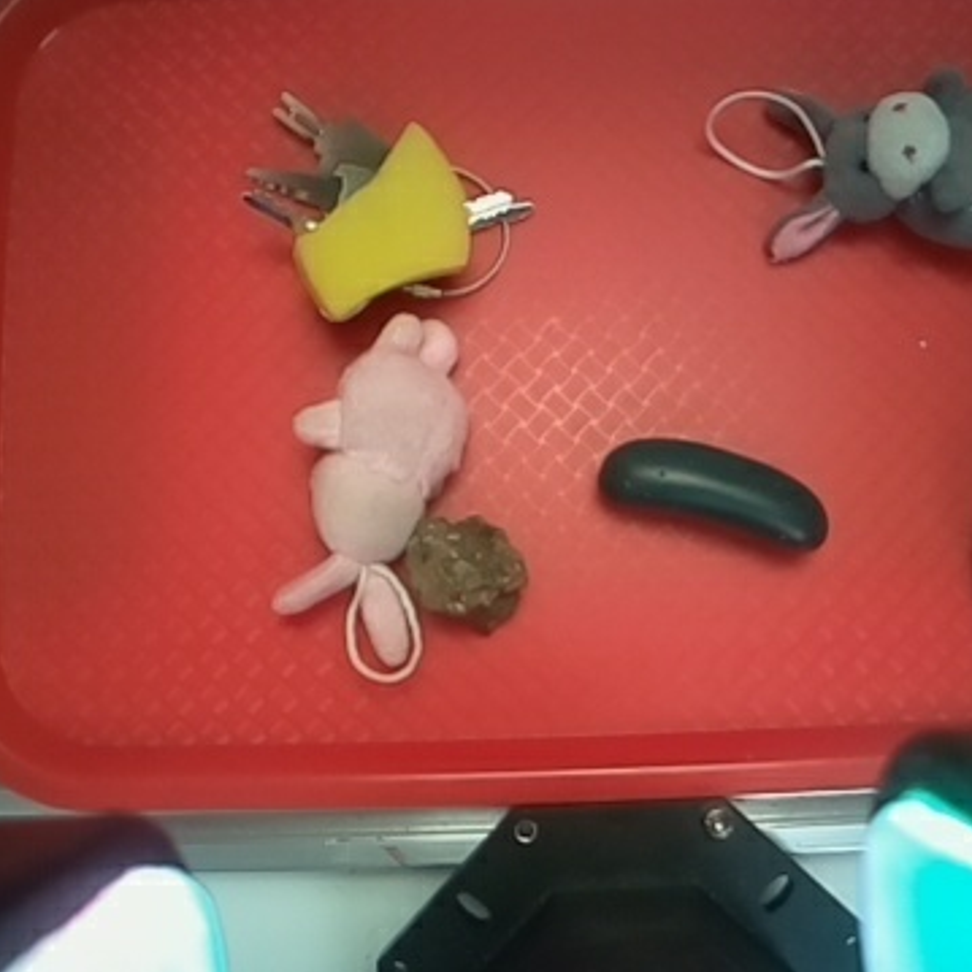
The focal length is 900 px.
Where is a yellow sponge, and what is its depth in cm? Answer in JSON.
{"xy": [383, 226], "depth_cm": 27.9}
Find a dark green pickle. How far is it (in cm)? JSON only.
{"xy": [710, 494], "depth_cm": 28.3}
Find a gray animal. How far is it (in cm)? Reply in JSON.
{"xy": [900, 161], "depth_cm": 28.6}
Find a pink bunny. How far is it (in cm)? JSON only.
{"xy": [383, 458], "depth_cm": 27.4}
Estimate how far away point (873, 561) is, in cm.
30.0
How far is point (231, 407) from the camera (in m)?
0.302
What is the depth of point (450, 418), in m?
0.283
